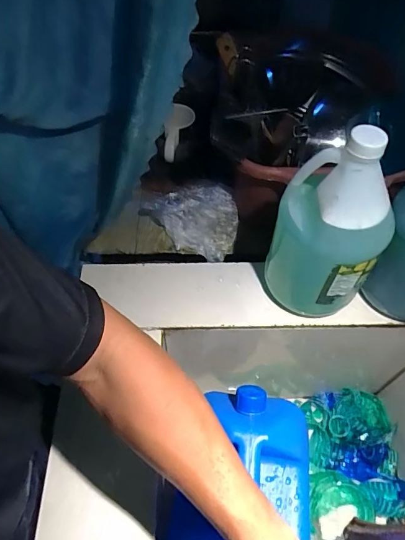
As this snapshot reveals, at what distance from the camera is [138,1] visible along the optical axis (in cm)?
44.2

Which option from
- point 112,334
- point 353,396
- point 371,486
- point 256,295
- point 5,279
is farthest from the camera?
point 353,396

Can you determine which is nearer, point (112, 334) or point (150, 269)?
point (112, 334)

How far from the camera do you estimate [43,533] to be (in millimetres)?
469

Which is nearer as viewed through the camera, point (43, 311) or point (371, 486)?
point (43, 311)

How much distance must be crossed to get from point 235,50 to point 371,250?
34.7 centimetres

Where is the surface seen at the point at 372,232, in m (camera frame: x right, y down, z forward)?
(0.199, -0.044, 0.466)

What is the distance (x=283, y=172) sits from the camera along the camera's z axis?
633 millimetres

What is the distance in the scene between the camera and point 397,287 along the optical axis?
578mm

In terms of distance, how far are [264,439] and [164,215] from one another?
0.457 m

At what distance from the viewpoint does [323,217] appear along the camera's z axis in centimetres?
47.0

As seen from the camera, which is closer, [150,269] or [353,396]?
[150,269]

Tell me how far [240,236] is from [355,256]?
36.3 cm

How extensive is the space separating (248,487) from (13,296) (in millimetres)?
239

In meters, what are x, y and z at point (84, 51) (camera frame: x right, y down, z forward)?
(-0.159, -0.294, 0.526)

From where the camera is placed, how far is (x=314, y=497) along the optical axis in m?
0.787

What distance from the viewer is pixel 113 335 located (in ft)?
1.044

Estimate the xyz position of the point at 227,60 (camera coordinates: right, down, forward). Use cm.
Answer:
(3.8, -32.5, 61.1)

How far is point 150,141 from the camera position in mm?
617

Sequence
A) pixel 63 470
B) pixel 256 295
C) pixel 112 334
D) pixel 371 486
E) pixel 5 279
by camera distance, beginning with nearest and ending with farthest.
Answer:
pixel 5 279 < pixel 112 334 < pixel 63 470 < pixel 256 295 < pixel 371 486

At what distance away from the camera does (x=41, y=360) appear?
289mm

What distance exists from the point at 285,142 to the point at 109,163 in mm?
310

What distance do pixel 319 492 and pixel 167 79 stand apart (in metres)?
0.795
